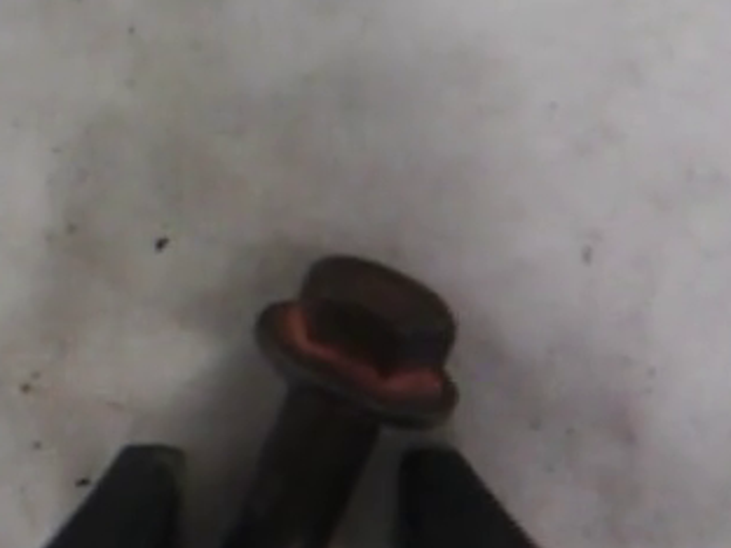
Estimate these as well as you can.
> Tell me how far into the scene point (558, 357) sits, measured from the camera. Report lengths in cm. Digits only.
12.2
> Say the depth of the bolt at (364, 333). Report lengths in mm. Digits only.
107
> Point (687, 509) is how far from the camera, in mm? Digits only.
124
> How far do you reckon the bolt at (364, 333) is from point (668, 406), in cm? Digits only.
3.5
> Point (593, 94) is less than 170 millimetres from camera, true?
yes
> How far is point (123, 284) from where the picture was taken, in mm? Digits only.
123
